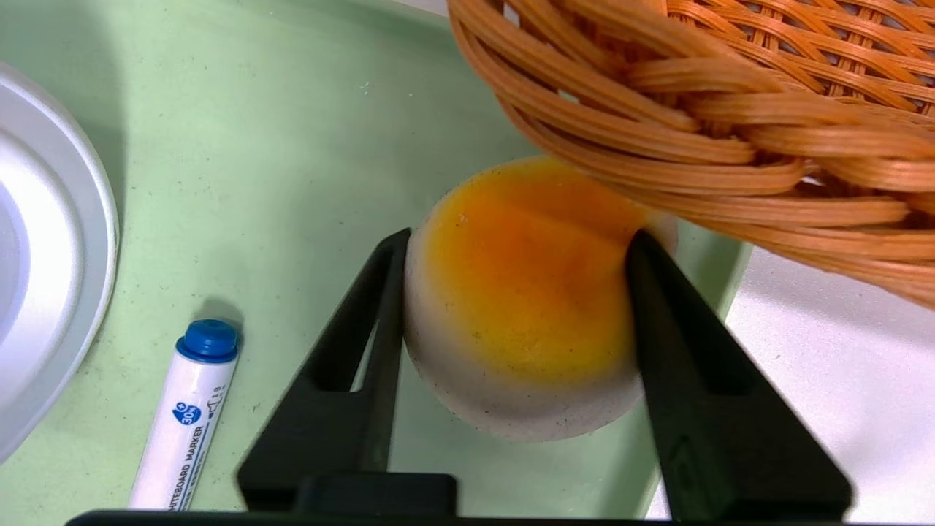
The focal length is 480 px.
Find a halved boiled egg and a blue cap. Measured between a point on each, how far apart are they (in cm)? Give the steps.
Halved boiled egg: pixel (517, 298), depth ≈ 10.8 cm
Blue cap: pixel (206, 344), depth ≈ 12.8 cm
Difference across the image ≈ 8.4 cm
Depth difference = 12.8 − 10.8 = 2.0 cm
Distance = √(difference across the image² + depth difference²) = √(8.4² + 2.0²) = 8.6 cm
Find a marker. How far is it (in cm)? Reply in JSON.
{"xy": [199, 373], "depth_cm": 12.8}
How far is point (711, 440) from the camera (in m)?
0.079
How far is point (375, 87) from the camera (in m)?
0.142
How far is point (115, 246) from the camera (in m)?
0.138
